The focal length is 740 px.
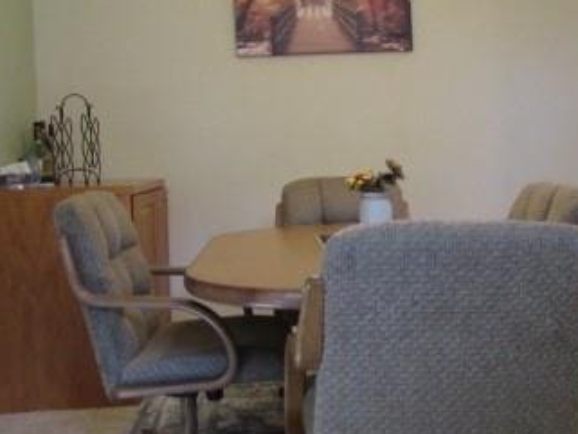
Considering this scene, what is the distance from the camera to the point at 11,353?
310 cm

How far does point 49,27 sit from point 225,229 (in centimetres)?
135

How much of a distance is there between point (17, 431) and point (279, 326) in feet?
3.95

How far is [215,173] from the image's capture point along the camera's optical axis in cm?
388

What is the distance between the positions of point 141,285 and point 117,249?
209 millimetres

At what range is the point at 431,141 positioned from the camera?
3902mm

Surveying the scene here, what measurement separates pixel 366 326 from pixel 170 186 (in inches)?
108

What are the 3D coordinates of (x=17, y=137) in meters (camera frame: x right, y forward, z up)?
(-1.25, 3.53, 0.37)

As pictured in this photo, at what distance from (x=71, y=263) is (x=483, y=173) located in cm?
249

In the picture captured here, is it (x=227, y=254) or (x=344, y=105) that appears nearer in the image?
(x=227, y=254)

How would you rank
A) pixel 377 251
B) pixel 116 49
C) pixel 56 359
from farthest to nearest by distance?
pixel 116 49, pixel 56 359, pixel 377 251

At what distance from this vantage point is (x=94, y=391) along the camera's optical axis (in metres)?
3.10

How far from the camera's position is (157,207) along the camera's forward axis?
350 cm

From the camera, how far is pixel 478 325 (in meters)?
1.25

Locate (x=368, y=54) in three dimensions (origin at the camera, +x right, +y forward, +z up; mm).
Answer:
(416, 3830, 849)

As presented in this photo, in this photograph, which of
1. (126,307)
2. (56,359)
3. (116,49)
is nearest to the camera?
(126,307)

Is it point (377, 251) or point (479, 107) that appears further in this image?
point (479, 107)

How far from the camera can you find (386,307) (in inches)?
48.9

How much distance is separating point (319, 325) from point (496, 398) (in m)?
0.34

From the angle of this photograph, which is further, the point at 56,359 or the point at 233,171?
the point at 233,171

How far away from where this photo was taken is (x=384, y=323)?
1256 mm

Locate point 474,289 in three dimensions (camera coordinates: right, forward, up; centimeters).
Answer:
(31, 122, -12)

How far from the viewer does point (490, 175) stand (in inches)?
154
